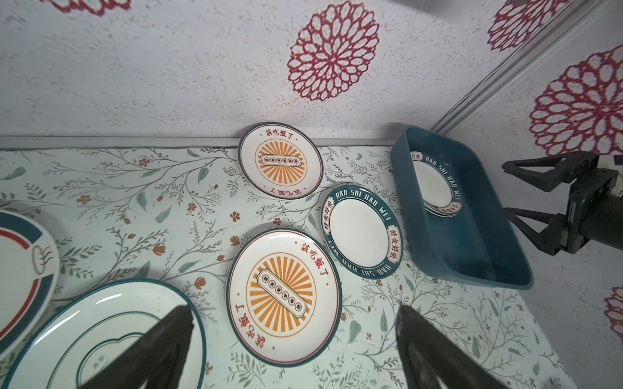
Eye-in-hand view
**Which way, left or right, should the blue bin at (466, 247) be dragged across the image to reach the green-rimmed plate at (360, 223)?**
left

**Horizontally in the image, is the blue bin at (466, 247) on the left or the right of the red-and-teal rimmed plate at (284, 289)?**
right

**What is the depth of the red-and-teal rimmed plate at (284, 289) relative to the blue bin at (466, 247), as seen from the camera: farther or closer?**
closer

**Should the red-and-teal rimmed plate at (284, 289) go down or up in the frame in order to reach the green-rimmed plate at (360, 223)?**
up

**Can you tell me if the red-and-teal rimmed plate at (284, 289) is too wide for a gripper that opens to 8 cm?**
yes

